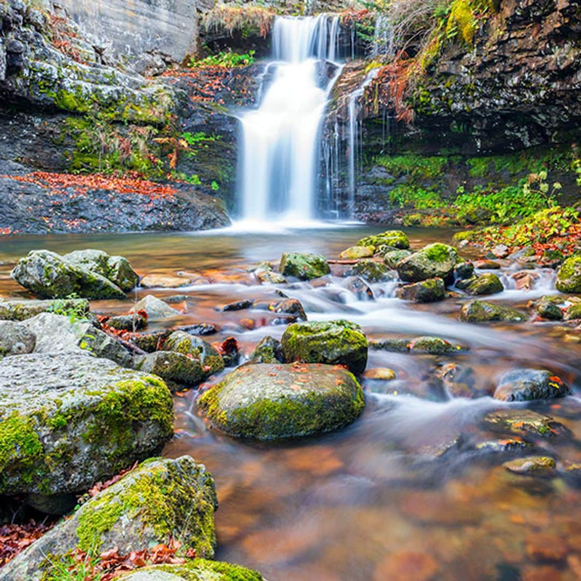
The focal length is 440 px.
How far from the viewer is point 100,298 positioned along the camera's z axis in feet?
18.4

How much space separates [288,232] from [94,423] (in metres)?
12.0

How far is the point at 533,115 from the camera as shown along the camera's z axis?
40.0ft

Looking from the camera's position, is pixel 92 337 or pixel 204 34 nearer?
pixel 92 337

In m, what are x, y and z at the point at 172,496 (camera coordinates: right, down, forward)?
(-0.47, 0.82, 1.75)

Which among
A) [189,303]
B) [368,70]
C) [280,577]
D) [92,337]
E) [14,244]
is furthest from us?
[368,70]

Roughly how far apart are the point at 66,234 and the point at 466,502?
12.2m

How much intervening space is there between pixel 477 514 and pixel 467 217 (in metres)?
13.4

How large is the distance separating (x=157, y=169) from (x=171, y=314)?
36.7 feet

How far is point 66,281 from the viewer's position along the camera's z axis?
524 centimetres

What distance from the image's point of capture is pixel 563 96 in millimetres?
10742

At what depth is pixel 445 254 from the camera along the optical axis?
6.58 meters

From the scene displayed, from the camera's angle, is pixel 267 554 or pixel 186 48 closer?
pixel 267 554

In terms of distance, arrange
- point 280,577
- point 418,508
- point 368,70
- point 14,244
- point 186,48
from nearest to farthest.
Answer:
point 280,577
point 418,508
point 14,244
point 368,70
point 186,48

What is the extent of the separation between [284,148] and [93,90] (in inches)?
264

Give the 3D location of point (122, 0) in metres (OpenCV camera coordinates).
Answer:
(-7.35, -12.71, 19.31)

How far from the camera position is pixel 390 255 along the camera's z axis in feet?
25.5

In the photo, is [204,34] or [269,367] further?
[204,34]

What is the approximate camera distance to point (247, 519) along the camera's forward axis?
2.17 meters

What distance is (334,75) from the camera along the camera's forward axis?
1923cm

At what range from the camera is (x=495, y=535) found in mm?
2045

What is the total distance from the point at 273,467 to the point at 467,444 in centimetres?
125

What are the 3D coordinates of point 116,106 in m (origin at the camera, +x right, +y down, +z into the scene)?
(-5.70, -6.03, 14.41)
